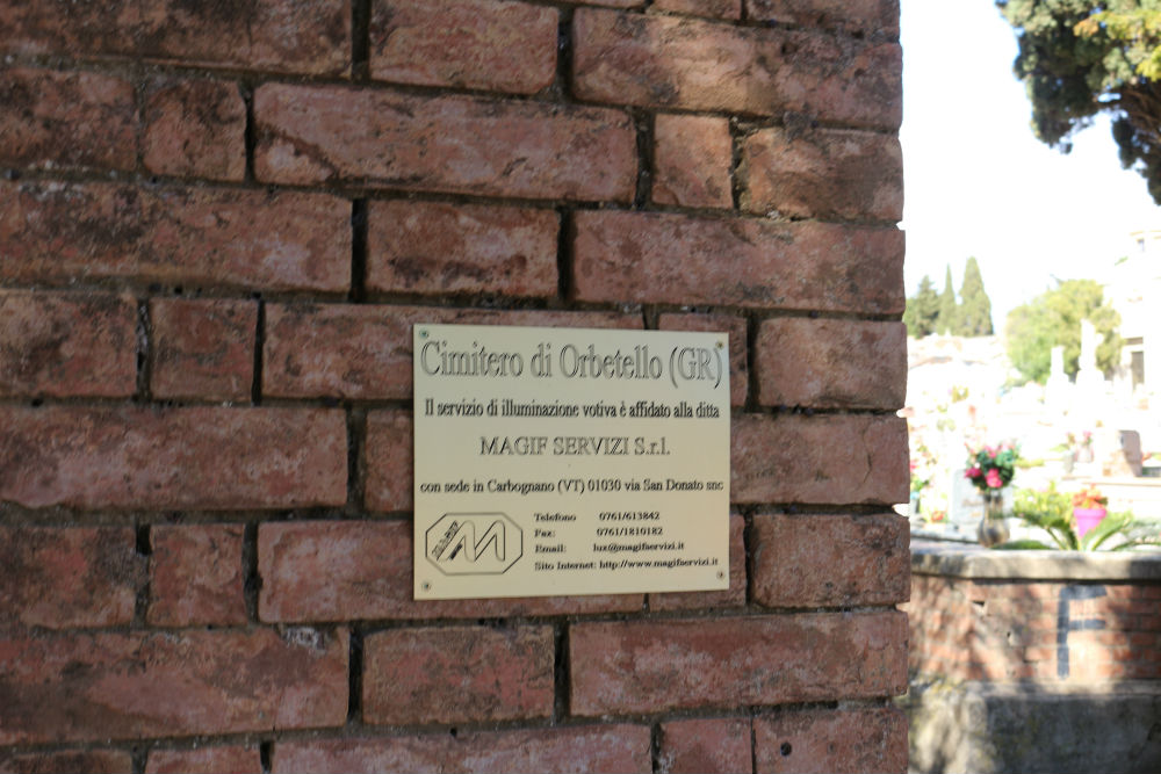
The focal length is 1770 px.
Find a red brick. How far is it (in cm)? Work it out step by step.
Pixel: (376, 579)
Edges: (258, 562), (637, 610)
Span in pixels = sqrt((637 - 258)^2 + (610 - 562)^2) = 382 px
Physical span ≈ 24.9 cm
Depth = focal length * physical span / span in pixels = 1770 * 24.9 / 382 = 115.4 cm
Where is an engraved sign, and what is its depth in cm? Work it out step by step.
Pixel: (570, 462)
Edges: (415, 460), (728, 462)
Span in pixels = sqrt((728 - 415)^2 + (462 - 460)^2) = 313 px
Physical span ≈ 20.7 cm
Depth = focal length * physical span / span in pixels = 1770 * 20.7 / 313 = 117.1 cm
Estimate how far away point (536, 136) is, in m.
1.167
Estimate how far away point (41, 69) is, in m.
1.144
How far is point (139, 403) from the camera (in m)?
1.145
